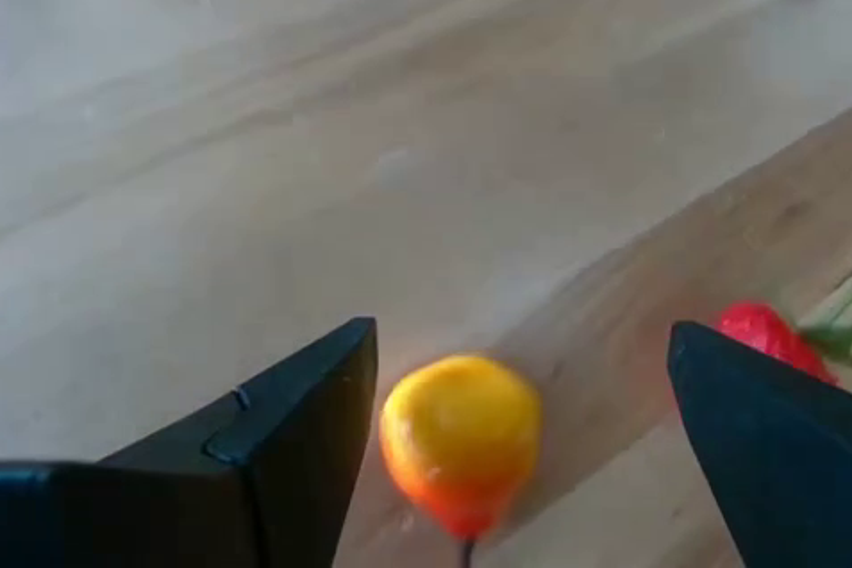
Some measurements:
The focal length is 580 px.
open gripper how much for the little yellow-red pear (m)?
Answer: Maybe 0.033m.
Checking: how far is the strawberry seen at (752, 324) from my camera right now (m)?
Answer: Roughly 0.136m from the viewpoint.
